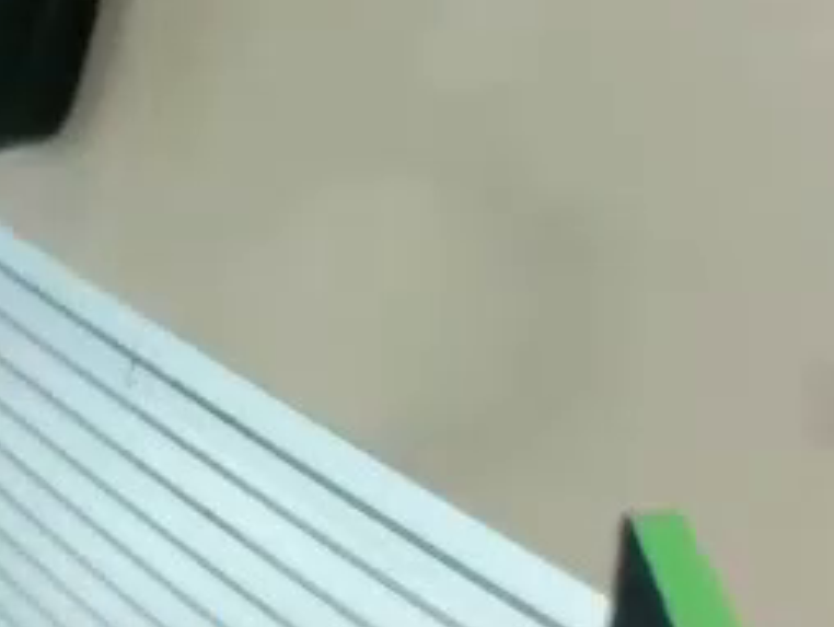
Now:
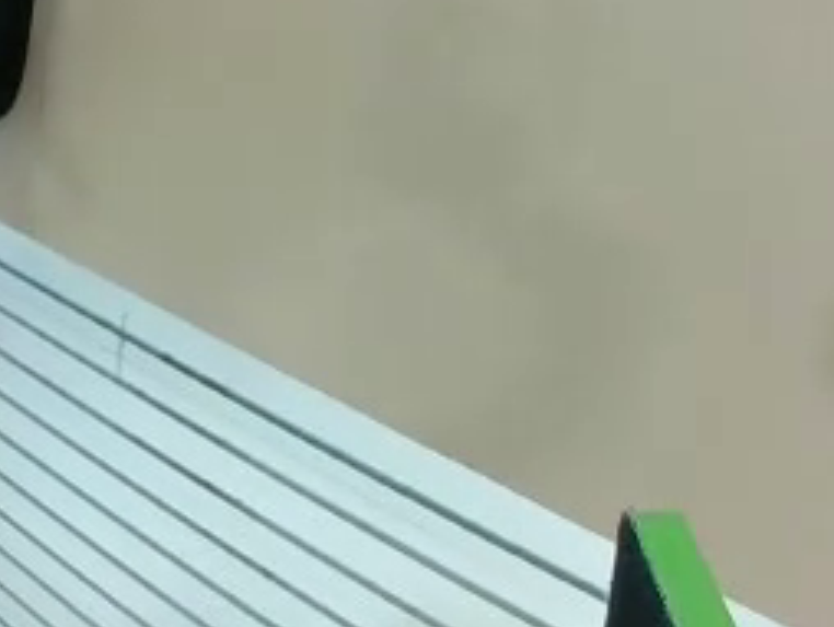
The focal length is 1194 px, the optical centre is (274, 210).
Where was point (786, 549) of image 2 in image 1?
out of view
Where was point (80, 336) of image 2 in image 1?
[89, 354]
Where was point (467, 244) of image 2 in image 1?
[533, 318]
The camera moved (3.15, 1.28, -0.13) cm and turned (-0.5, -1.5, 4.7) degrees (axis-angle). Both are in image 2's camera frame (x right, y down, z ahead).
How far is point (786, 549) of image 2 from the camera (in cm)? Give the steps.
Match in image 1: out of view, so can't triangulate
Depth by eye ≈ 29.3 cm
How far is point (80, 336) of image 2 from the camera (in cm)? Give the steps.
Match in image 1: (89, 354)
Lens distortion: small
Corrected for the turn = (89, 354) rotated by (0.5, 1.5, -4.7) degrees = (133, 356)
Parallax in x = 133 − 80 = 53 px
Pixels from centre = 133 − 274 = -141 px
Depth = (focal length × move right − pixels from centre × move ahead) / parallax = (1194 × 3.15 − (-141) × (-0.13)) / 53 = (3761.1 − 18.33) / 53 = 3742.77 / 53 = 70.6 cm
